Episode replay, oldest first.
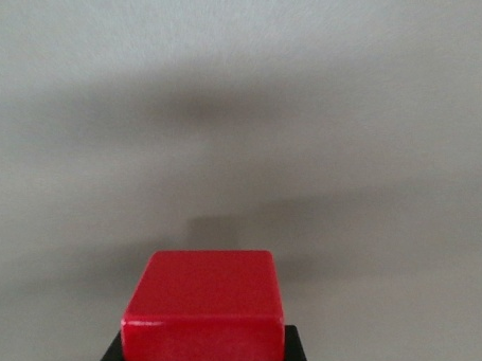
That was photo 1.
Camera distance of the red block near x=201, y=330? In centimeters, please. 12.5 centimetres
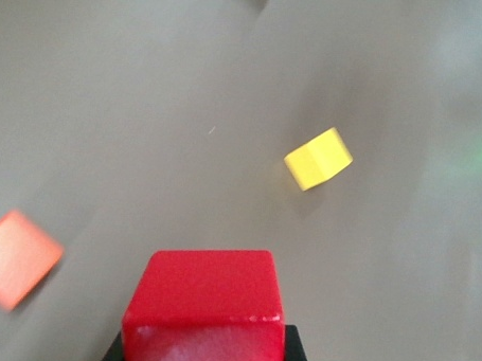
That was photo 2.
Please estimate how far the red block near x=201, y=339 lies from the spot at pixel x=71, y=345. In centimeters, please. 25.8 centimetres
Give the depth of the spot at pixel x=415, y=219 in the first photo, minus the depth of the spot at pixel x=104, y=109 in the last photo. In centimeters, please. -19.6 centimetres
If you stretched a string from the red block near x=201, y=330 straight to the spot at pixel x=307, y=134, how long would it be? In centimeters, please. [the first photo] 10.6 centimetres
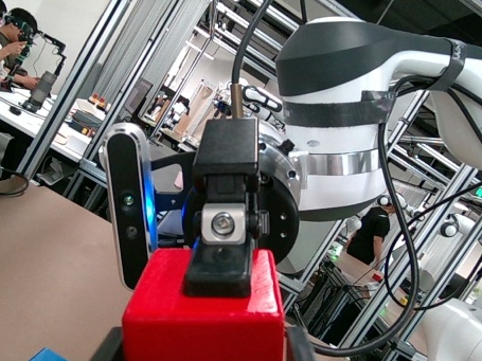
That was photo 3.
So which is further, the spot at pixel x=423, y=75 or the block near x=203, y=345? the spot at pixel x=423, y=75
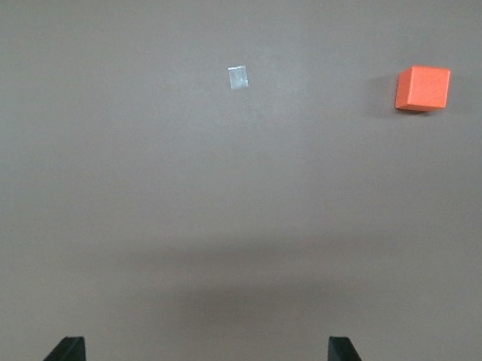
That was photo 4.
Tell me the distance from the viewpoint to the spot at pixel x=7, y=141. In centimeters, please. 58.8 centimetres
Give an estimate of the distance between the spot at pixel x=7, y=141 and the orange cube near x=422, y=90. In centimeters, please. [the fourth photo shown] 57.6 centimetres
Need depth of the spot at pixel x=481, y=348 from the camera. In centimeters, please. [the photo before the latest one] 64.1 centimetres
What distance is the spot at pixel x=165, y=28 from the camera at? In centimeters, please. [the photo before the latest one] 181.3 centimetres
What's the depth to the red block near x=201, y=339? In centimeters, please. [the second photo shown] 12.5 centimetres
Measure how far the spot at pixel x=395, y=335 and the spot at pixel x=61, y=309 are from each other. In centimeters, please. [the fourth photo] 49.8 centimetres
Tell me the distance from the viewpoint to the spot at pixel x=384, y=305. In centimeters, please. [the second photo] 53.3 centimetres
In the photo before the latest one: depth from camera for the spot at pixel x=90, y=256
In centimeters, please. 101.6 centimetres
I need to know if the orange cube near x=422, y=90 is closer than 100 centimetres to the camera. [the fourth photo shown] yes
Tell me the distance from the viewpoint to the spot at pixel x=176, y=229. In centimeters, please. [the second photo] 41.2 centimetres
